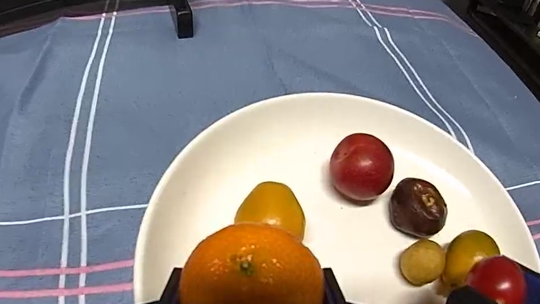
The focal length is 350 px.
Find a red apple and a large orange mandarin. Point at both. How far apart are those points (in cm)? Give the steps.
Red apple: at (360, 162), depth ≈ 20.3 cm
Large orange mandarin: at (252, 288), depth ≈ 9.2 cm
Difference across the image ≈ 7.8 cm
Depth difference = 20.3 - 9.2 = 11.1 cm
Straight-line distance = sqrt(difference across the image^2 + depth difference^2) = sqrt(7.8^2 + 11.1^2) = 13.6 cm
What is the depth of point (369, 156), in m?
0.203
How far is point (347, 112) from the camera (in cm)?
24.6
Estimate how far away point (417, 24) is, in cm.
39.0
